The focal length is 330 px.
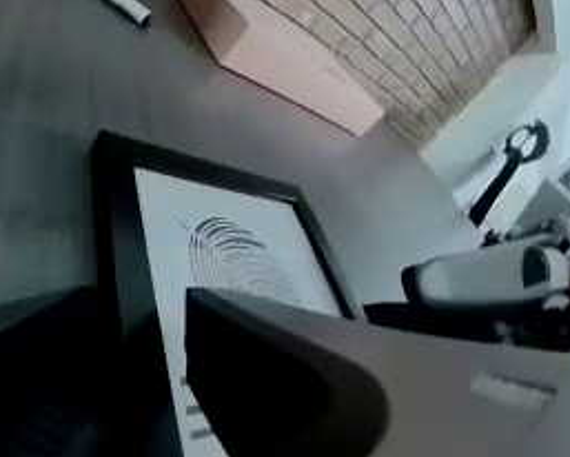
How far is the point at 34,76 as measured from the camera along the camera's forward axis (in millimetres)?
128

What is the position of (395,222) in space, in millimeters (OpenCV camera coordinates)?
(130, -4, 425)

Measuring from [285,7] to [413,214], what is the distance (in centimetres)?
46.8

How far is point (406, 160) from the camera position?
0.798 meters

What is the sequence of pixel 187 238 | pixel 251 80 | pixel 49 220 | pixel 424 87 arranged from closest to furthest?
1. pixel 49 220
2. pixel 187 238
3. pixel 251 80
4. pixel 424 87

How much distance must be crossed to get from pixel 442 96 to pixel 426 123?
12.8 cm

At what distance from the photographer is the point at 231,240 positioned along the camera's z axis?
0.550ft

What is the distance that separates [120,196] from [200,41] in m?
0.308

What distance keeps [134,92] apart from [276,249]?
0.437ft

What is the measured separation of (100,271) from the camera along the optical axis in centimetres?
11.0

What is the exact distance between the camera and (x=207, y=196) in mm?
171

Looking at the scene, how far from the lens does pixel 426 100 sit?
1.213 m

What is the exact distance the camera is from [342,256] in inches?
10.57

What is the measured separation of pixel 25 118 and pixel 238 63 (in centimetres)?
27.7

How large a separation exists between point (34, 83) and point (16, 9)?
87 mm

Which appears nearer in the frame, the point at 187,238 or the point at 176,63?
the point at 187,238

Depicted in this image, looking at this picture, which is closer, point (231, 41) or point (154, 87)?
point (154, 87)

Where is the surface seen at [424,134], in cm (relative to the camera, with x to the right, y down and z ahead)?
(59.0, -35.5, 142.5)

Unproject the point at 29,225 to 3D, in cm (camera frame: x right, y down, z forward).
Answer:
(-8.7, 0.4, 9.6)

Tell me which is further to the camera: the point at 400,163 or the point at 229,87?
the point at 400,163

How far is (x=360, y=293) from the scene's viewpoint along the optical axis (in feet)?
0.841

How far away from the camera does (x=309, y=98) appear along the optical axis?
44.5 cm

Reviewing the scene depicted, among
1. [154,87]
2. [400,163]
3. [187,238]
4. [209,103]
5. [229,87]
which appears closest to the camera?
[187,238]
